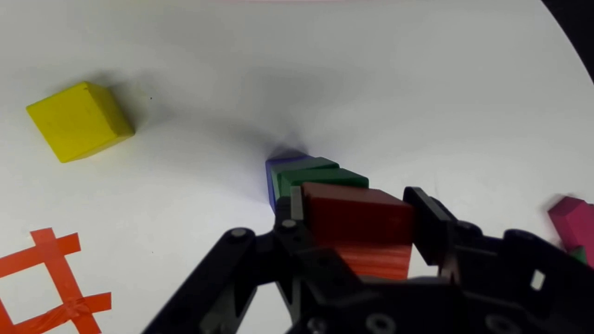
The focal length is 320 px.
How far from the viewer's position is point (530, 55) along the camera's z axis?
38.8 centimetres

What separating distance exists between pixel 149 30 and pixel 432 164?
337mm

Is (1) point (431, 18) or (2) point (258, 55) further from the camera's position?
(1) point (431, 18)

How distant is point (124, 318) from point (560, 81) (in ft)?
1.901

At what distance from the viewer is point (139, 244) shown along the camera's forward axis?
0.320 meters

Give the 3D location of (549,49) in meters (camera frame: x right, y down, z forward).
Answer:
(0.318, -0.145, 0.393)

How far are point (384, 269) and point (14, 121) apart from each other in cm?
33.6

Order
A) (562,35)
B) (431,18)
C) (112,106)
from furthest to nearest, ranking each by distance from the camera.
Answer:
(562,35)
(431,18)
(112,106)

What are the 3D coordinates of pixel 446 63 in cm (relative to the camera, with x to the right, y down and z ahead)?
(17.8, -11.9, 36.7)

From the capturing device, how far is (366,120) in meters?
0.355

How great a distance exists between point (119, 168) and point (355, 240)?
0.257m

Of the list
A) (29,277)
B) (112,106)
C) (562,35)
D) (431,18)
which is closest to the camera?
(112,106)

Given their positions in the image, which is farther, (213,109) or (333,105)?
(333,105)

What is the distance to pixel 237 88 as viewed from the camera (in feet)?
1.057

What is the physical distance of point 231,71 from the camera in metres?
0.319

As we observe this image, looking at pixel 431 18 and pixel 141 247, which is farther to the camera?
pixel 431 18

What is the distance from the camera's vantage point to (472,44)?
370 mm

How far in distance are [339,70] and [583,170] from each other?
366mm

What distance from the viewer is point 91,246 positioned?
0.311 meters

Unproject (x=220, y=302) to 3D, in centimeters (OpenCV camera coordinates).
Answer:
(-2.0, 3.8, 8.8)

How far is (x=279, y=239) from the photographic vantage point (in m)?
0.114

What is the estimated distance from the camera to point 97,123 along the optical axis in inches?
10.04

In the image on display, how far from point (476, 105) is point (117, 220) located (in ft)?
1.375
